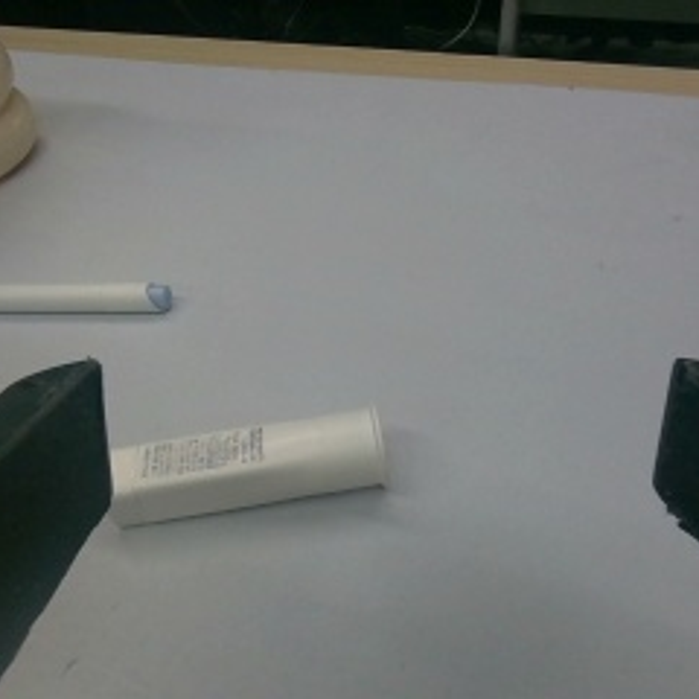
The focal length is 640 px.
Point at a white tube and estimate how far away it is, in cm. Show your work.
Pixel: (260, 464)
Edge pixels: (239, 428), (251, 506)
Span in pixels = sqrt((251 - 239)^2 + (506 - 428)^2) = 79 px
True span: about 2.4 cm
Distance from the camera = focal length * true span / span in pixels = 640 * 2.4 / 79 = 19.4 cm
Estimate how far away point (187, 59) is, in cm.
52.9
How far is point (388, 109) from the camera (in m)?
0.382
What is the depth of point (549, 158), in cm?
32.6
